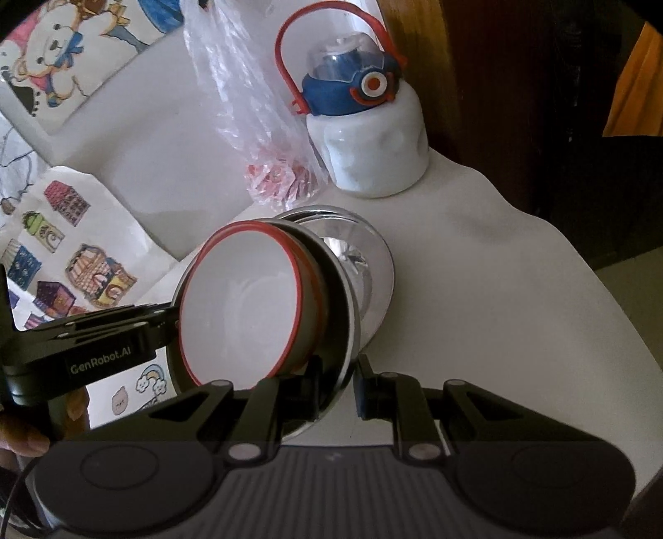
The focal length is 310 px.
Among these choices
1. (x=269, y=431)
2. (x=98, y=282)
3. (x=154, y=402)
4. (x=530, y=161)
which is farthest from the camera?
(x=530, y=161)

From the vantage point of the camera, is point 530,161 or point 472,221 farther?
point 530,161

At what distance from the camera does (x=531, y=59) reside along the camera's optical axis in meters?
0.239

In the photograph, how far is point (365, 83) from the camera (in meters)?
0.196

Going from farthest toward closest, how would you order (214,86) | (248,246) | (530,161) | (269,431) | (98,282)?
(530,161) → (98,282) → (214,86) → (248,246) → (269,431)

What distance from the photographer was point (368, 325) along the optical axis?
0.698 feet

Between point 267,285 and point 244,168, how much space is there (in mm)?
262

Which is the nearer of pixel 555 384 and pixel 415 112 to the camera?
pixel 555 384

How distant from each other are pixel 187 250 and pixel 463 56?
1.303 feet

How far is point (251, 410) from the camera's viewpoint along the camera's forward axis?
7.0cm

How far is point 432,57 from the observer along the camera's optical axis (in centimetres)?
22.0

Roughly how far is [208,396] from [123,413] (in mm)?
334

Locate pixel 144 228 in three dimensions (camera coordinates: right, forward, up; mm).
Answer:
(-237, 323, 73)

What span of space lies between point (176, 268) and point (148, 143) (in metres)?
0.171

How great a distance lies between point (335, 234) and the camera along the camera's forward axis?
0.267 meters

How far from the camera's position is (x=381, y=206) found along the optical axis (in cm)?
29.7

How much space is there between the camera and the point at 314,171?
0.932 feet

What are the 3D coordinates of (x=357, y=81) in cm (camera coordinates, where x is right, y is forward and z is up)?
(1.7, 19.5, 15.7)

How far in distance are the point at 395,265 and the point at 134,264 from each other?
1.053 ft

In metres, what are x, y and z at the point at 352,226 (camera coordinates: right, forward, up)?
(0.014, 0.259, 0.053)

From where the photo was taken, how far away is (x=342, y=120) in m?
0.230

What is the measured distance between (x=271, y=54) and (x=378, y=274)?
19.8 cm

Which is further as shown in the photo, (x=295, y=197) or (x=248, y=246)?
(x=295, y=197)
